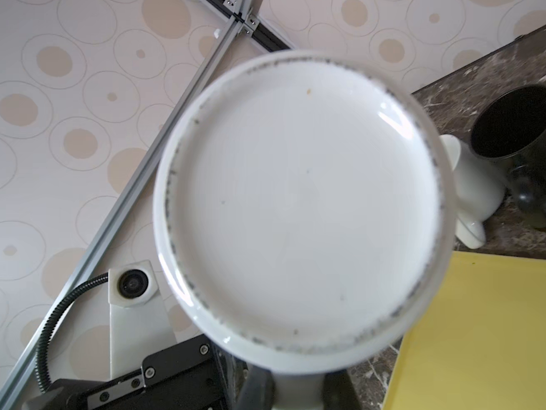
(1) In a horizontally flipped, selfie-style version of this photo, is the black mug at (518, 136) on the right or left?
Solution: left
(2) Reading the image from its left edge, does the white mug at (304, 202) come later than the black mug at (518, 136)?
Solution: no
